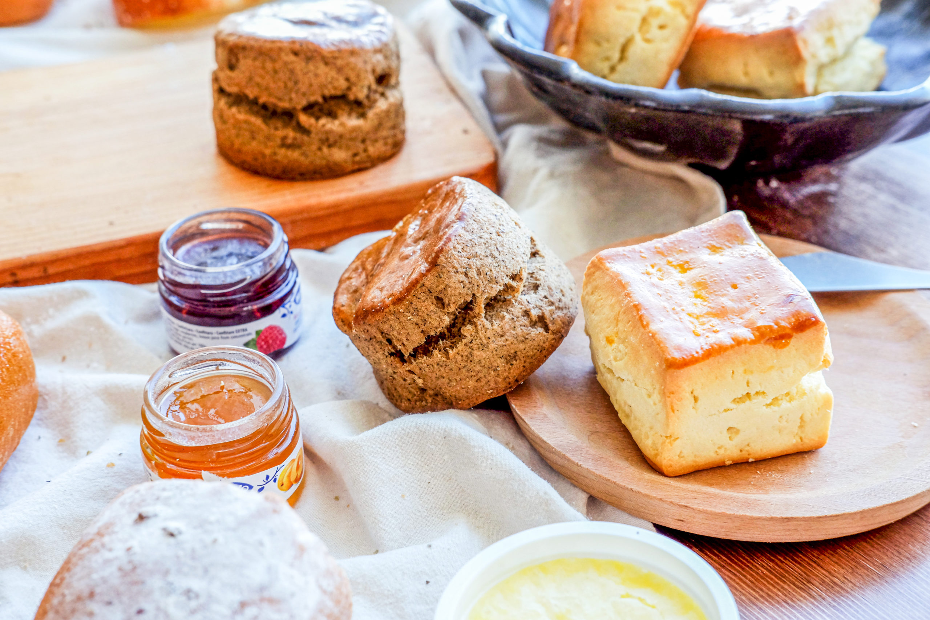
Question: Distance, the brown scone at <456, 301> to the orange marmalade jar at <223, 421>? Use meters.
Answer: 0.072m

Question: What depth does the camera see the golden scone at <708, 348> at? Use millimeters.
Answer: 314mm

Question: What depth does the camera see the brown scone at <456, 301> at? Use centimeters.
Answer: 32.8cm

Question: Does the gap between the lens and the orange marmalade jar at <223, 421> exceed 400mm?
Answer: no

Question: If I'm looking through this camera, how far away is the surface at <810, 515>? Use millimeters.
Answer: 311mm

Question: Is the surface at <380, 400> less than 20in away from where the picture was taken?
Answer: yes

